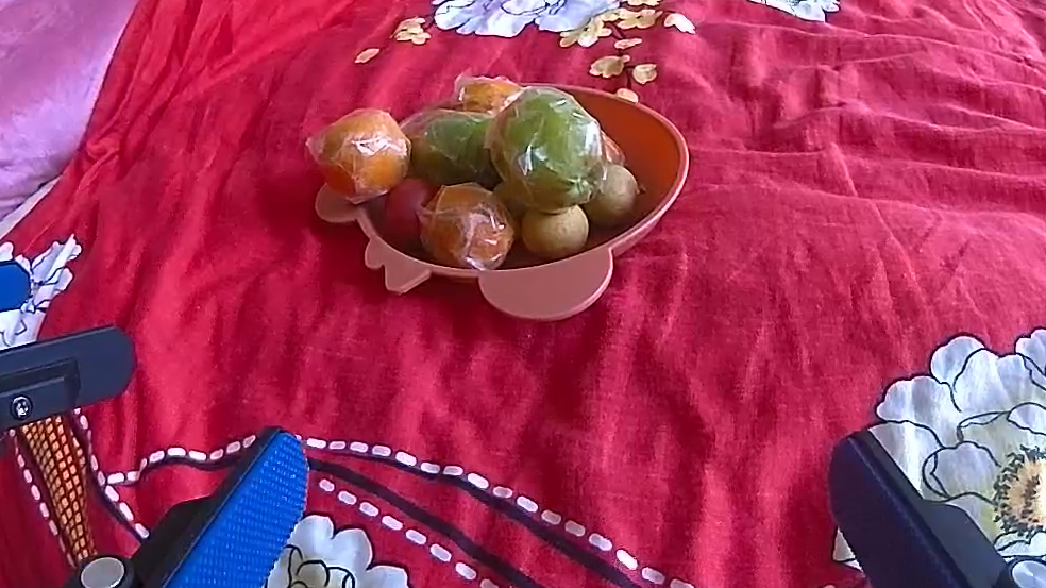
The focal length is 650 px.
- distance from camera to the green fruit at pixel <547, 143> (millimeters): 229
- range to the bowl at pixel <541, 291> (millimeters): 224
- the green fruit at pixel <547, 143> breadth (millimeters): 41
